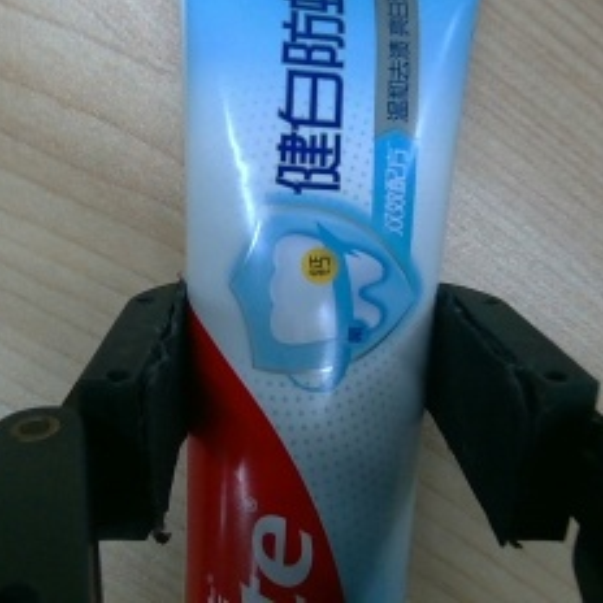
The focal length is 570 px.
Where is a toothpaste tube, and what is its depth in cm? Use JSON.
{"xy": [328, 58], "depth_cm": 9.2}
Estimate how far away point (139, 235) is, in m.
0.114
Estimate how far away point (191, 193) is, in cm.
8.5
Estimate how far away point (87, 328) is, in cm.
11.6
